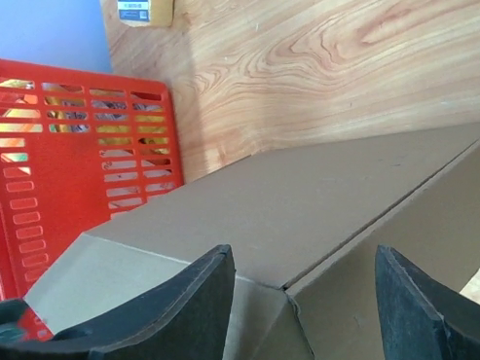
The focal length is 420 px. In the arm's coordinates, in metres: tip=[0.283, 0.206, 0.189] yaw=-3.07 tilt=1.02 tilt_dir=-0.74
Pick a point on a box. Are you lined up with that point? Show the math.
Box: pixel (418, 191)
Spot straight below the gripper: (286, 258)
Offset right in the picture: about 0.009 m
Offset up in the picture: about 0.017 m
Picture right, in the arm's axes = (cos(yaw), sin(yaw)) = (cos(-3.07), sin(-3.07)) = (-0.997, -0.072)
Picture up, in the arm's axes = (-sin(yaw), cos(yaw)) = (0.072, -0.997)
Move = offset right * picture right + offset up * picture up = 0.009 * (-0.997, -0.072) + 0.017 * (0.072, -0.997) = (-0.008, -0.018) m
Target = tip + move = (0.283, 0.206) + (-0.008, -0.018) = (0.275, 0.188) m
Distance to move = sqrt((-0.008)^2 + (-0.018)^2) = 0.01970 m
Lined up (within 0.02 m)? 0.01970 < 0.02, so yes
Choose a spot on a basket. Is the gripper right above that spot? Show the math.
Basket: pixel (59, 149)
Spot straight below the gripper: (286, 258)
Offset right in the picture: about -0.422 m
Offset up in the picture: about 0.019 m
Picture right, in the arm's axes = (cos(yaw), sin(yaw)) = (cos(-3.07), sin(-3.07)) = (-0.997, -0.072)
Picture up, in the arm's axes = (-sin(yaw), cos(yaw)) = (0.072, -0.997)
Move = offset right * picture right + offset up * picture up = -0.422 * (-0.997, -0.072) + 0.019 * (0.072, -0.997) = (0.422, 0.011) m
Target = tip + move = (0.283, 0.206) + (0.422, 0.011) = (0.705, 0.217) m
Distance to move = sqrt(0.422^2 + 0.011^2) = 0.422 m
Lined up (within 0.02 m)? 0.422 >= 0.02, so no
